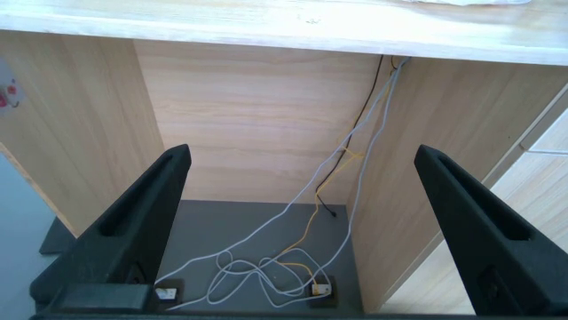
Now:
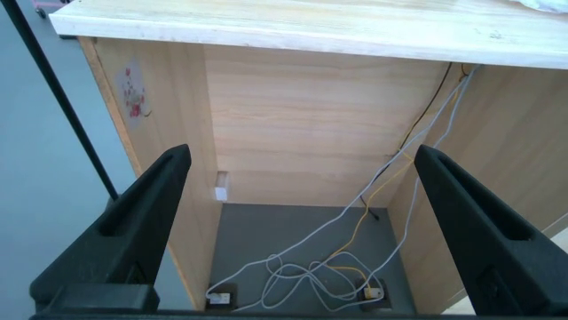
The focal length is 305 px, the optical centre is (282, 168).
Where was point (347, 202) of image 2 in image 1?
[304, 199]
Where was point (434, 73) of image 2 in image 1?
[368, 67]
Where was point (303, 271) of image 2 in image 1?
[252, 267]
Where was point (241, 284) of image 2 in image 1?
[188, 279]
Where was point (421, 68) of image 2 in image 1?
[353, 63]
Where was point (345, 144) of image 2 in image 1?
[292, 140]
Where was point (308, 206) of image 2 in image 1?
[265, 203]
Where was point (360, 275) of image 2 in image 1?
[307, 271]
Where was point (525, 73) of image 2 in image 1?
[436, 65]
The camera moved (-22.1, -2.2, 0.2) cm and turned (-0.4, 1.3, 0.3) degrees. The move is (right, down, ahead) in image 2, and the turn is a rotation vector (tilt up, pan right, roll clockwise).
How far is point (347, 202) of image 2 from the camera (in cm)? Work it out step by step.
In image 1: (304, 199)
Lens distortion: small
Corrected for the turn = (304, 199) rotated by (0.4, -1.3, -0.3) degrees = (297, 197)
Parallax in x = 297 - 347 = -50 px
Pixels from centre = 297 - 282 = 15 px
Depth = (focal length * move right - pixels from centre * move ahead) / parallax = (305 * (-22.1) - 15 * 0.2) / (-50) = (-6740.5 - 3) / (-50) = -6743.5 / (-50) = 134.9 cm
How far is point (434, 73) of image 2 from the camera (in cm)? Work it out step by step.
In image 1: (368, 67)
Lens distortion: small
Corrected for the turn = (368, 67) rotated by (0.4, -1.3, -0.3) degrees = (360, 65)
Parallax in x = 360 - 434 = -74 px
Pixels from centre = 360 - 282 = 78 px
Depth = (focal length * move right - pixels from centre * move ahead) / parallax = (305 * (-22.1) - 78 * 0.2) / (-74) = (-6740.5 - 15.6) / (-74) = -6756.1 / (-74) = 91.3 cm
